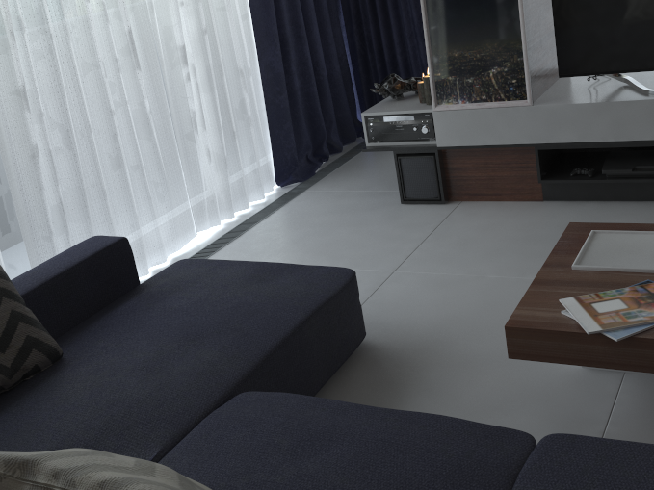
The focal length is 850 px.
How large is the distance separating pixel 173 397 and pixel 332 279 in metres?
0.86

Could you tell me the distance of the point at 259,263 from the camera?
3282 mm

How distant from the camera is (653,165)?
397cm

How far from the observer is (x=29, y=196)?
11.7 feet

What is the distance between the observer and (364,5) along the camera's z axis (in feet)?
19.1

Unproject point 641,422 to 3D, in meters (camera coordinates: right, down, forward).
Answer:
(0.88, 0.49, 2.49)

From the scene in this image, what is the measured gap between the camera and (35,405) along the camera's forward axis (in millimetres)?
2416

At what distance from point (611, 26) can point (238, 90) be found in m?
2.04

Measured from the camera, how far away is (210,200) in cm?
468

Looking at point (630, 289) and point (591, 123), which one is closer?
point (630, 289)

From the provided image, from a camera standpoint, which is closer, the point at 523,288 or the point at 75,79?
the point at 523,288

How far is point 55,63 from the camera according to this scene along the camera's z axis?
359 centimetres

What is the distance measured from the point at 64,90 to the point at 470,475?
2.56 metres

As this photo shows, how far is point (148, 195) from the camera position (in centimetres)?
419

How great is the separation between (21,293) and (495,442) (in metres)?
1.63

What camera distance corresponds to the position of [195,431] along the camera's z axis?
222cm

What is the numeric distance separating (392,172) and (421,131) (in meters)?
0.78

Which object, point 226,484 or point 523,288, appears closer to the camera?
point 226,484

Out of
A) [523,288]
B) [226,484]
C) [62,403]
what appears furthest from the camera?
[523,288]

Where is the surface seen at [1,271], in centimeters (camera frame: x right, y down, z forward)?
(-104, 9, 268)

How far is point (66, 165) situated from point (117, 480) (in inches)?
102

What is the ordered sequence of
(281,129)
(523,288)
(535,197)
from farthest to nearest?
(281,129) > (535,197) > (523,288)

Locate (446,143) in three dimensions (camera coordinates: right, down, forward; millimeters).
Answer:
(608, -517, 4353)
